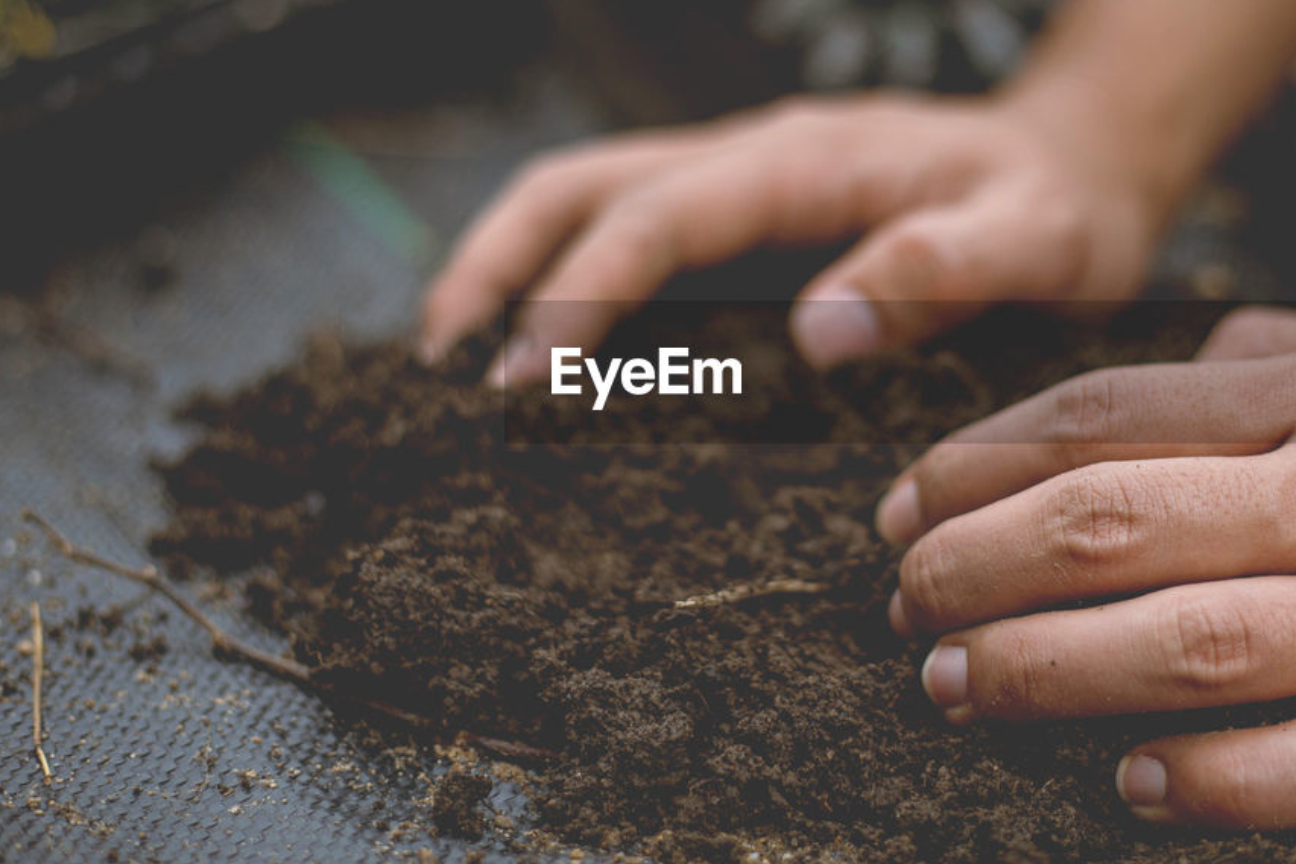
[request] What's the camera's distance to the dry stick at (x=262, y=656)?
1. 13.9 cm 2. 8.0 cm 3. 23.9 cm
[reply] 3
